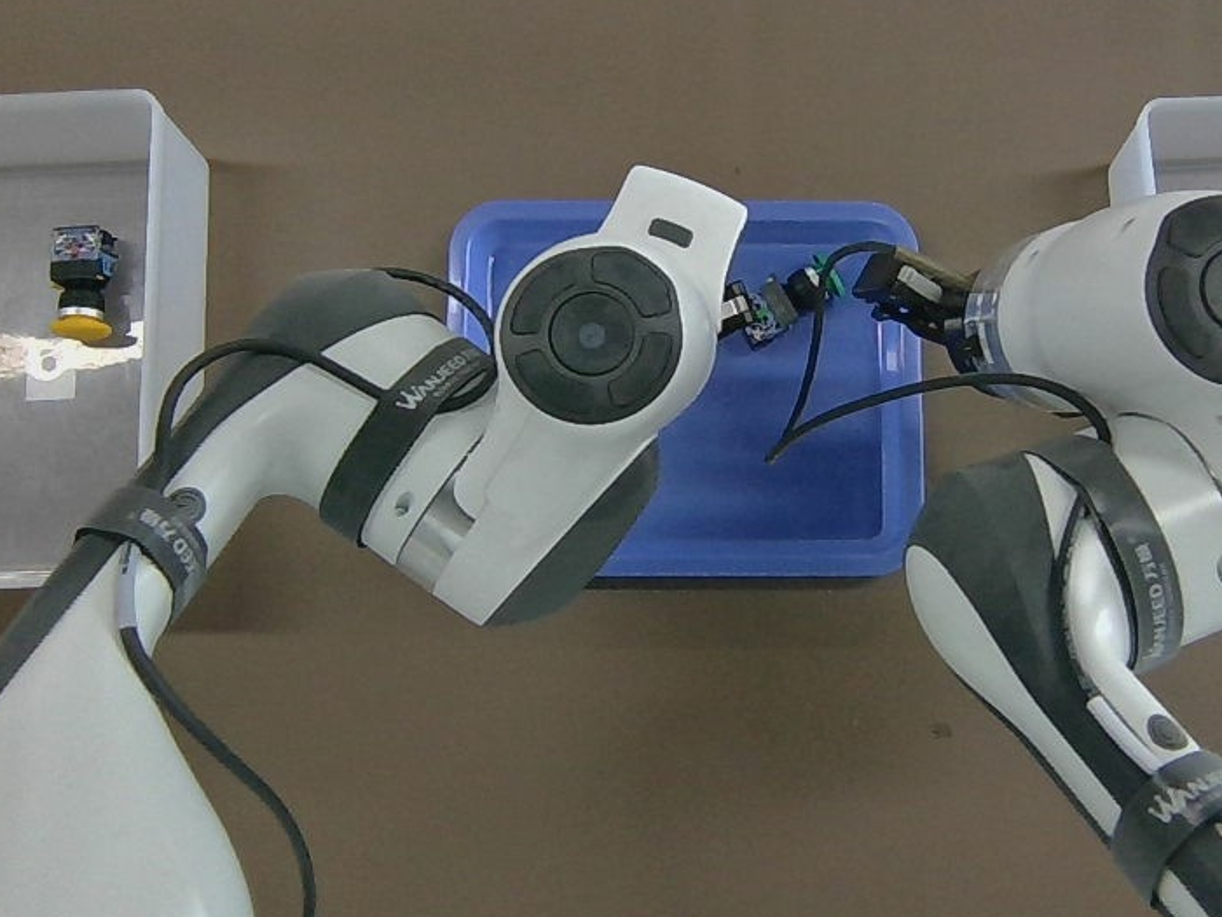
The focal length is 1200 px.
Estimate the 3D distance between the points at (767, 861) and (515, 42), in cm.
63.5
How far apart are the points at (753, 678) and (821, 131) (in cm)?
40.9
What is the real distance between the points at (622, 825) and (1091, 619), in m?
0.50
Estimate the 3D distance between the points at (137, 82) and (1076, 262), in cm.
75.6
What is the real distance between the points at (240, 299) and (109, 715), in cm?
54.6
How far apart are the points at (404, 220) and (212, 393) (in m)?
0.44
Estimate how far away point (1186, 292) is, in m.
0.43
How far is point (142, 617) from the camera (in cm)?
42.6
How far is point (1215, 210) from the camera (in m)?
0.44
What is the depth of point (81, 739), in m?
0.39
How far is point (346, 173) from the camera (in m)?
0.90
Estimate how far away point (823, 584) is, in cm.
86.0
